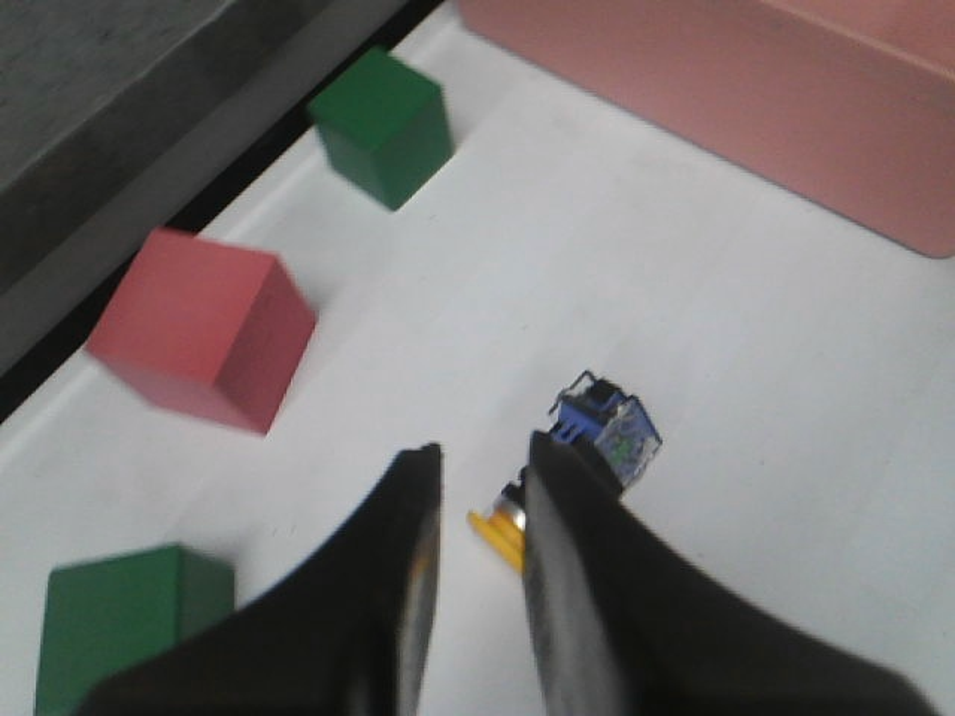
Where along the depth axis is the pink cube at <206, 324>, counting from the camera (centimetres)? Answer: 29.4 cm.
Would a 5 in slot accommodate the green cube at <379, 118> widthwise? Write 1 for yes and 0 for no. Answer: 1
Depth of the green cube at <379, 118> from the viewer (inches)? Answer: 13.7 in.
